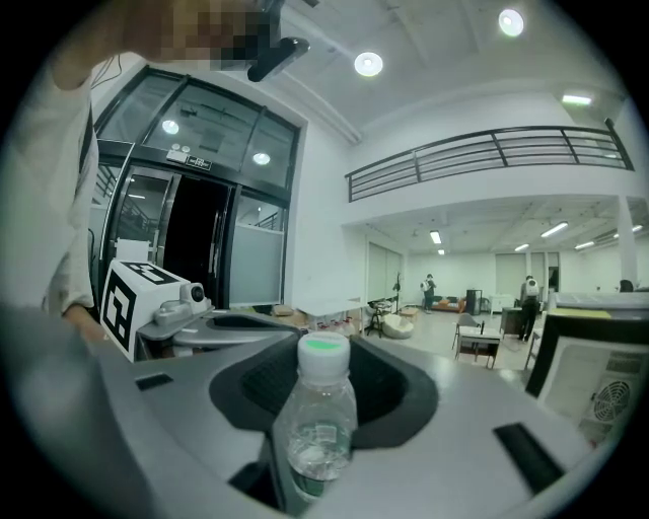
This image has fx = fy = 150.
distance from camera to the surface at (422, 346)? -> approx. 285.0 centimeters
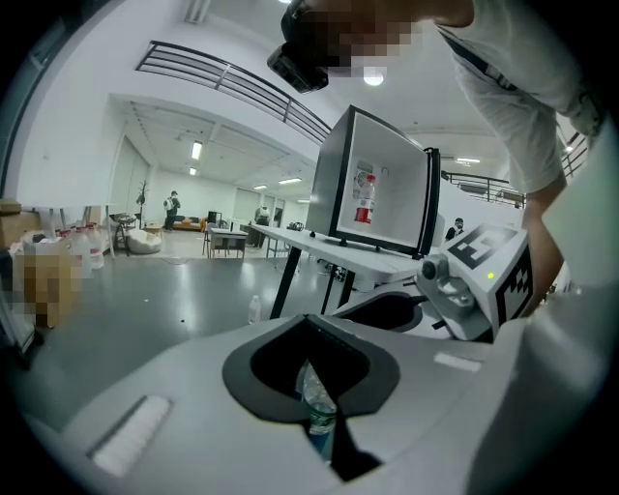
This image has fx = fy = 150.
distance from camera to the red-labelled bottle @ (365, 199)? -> approx. 52.3 centimeters
